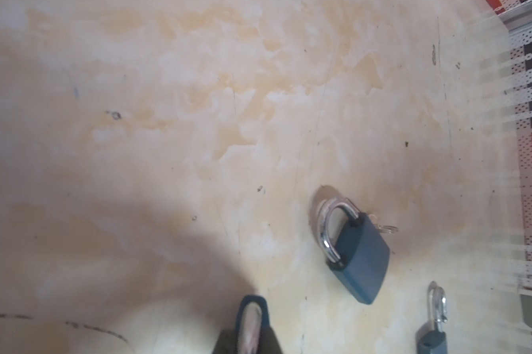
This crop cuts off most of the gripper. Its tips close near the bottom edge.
How far is it, along the gripper's heading, from the fingertips to the padlock at (358, 254)? Roughly is fine. -> approximately 3 inches
lateral offset of the padlock at (358, 254) from the gripper fingers? Roughly is fine. -> right: 3 inches
